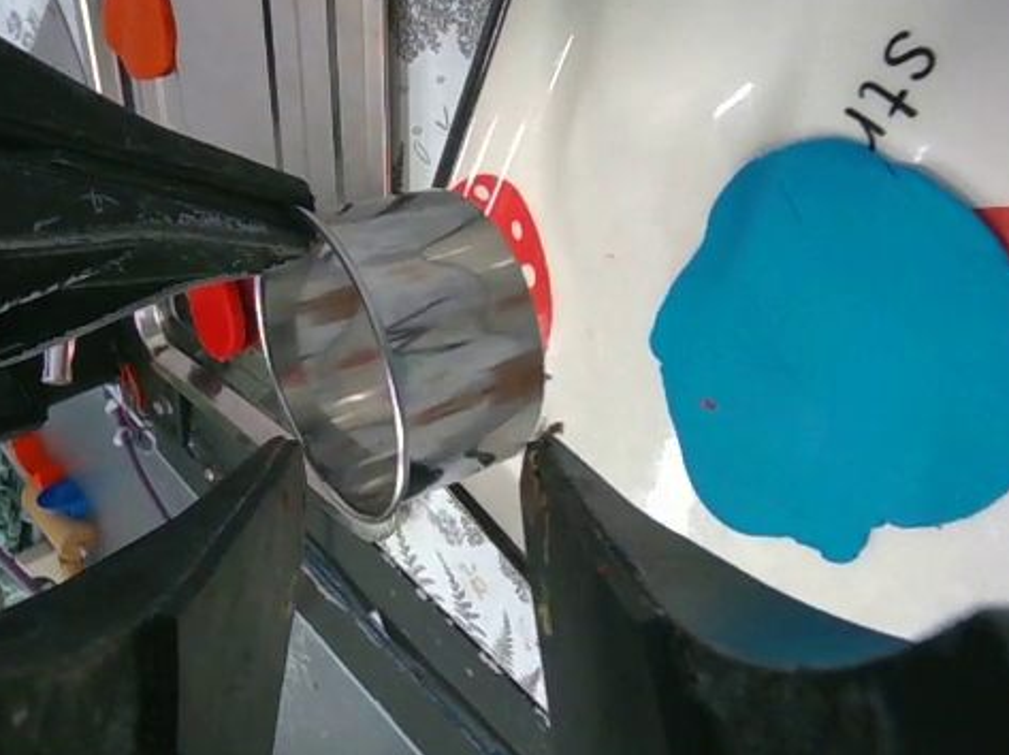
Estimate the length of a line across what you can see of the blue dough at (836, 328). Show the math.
Physical size: about 10.3 cm
Edge pixels: (771, 154), (911, 525)
Size in pixels = sqrt((911 - 771)^2 + (525 - 154)^2) = 397 px
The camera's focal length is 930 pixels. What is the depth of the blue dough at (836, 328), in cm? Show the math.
Depth = focal length * physical size / size in pixels = 930 * 10.3 / 397 = 24.1 cm
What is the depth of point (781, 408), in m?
0.256
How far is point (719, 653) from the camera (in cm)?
6.3
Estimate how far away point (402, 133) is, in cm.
34.5
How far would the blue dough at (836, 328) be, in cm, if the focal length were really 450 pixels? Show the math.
Depth = focal length * physical size / size in pixels = 450 * 10.3 / 397 = 11.7 cm
